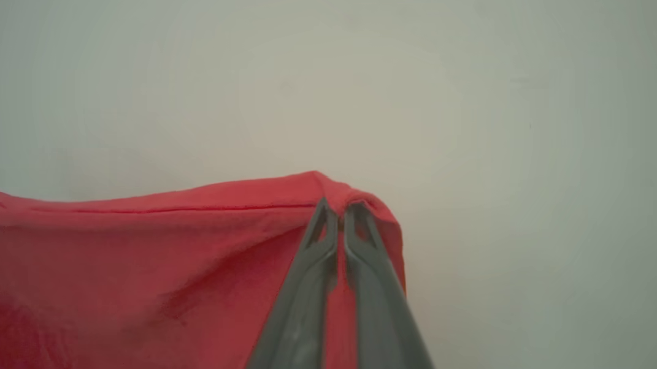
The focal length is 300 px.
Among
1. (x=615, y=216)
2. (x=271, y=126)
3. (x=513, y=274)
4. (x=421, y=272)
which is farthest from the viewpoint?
(x=271, y=126)

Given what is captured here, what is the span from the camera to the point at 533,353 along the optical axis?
0.888 feet

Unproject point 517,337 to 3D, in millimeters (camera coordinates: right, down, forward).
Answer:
(189, 153, 275)

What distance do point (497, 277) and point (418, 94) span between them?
19.2 centimetres

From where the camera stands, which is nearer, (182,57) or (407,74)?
(407,74)

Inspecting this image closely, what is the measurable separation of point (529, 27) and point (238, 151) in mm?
313

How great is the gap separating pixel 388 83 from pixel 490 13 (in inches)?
3.95

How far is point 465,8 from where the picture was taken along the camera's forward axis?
0.25 meters

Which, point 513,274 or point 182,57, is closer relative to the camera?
point 513,274

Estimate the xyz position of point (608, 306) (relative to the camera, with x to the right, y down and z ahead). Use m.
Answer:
(0.241, 0.105, 0.227)

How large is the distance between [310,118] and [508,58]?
7.45 inches

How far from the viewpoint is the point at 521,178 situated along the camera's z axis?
0.25 metres

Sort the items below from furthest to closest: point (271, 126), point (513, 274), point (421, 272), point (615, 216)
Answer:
point (271, 126) → point (421, 272) → point (513, 274) → point (615, 216)

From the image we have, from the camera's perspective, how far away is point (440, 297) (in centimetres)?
30.1

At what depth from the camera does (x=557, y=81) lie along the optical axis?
230 millimetres

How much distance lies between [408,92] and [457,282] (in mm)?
195

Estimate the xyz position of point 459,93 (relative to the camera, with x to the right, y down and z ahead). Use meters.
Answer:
(0.116, -0.081, 0.259)

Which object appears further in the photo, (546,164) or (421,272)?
(421,272)

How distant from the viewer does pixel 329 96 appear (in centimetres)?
30.3

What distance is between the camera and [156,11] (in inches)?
14.08

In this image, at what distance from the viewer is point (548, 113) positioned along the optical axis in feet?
0.77

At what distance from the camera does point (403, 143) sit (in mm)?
285

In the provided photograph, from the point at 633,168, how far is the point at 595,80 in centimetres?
7.8
